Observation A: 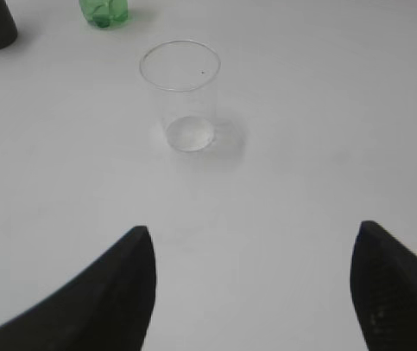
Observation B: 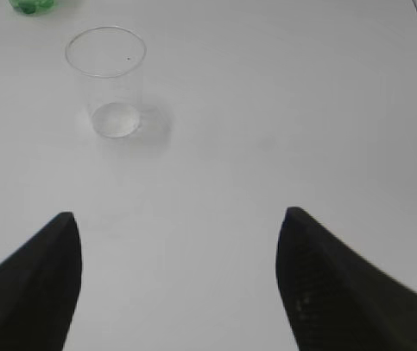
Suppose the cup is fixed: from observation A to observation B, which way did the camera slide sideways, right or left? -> Right
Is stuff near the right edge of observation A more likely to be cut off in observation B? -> No
